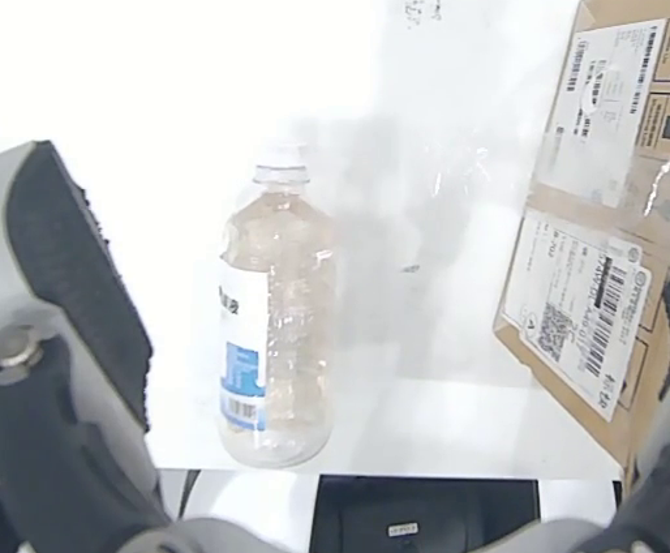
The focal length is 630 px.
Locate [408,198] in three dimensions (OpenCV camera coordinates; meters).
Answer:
(0.048, -0.050, 0.402)

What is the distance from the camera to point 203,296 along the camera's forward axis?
1.326 ft

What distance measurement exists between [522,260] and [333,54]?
0.181 meters

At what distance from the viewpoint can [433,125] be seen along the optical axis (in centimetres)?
38.9

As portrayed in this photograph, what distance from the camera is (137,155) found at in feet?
1.221

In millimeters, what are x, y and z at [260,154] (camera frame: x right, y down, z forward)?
(-46, -75, 383)

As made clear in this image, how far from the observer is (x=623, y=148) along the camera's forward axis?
0.302 meters

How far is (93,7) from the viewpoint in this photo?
34.3 cm

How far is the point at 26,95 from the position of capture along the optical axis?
0.354m

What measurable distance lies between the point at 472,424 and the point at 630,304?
0.664 feet

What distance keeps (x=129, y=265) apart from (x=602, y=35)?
317 mm

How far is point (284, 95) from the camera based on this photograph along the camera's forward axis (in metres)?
0.372

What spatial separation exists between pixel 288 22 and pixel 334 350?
21.3cm

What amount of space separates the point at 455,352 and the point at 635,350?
0.571 feet

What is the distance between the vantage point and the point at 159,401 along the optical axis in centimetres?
42.2

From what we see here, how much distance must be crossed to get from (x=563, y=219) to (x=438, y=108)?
0.344 ft

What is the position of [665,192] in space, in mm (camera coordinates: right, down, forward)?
(147, -36, 262)

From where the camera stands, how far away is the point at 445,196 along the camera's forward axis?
15.95 inches
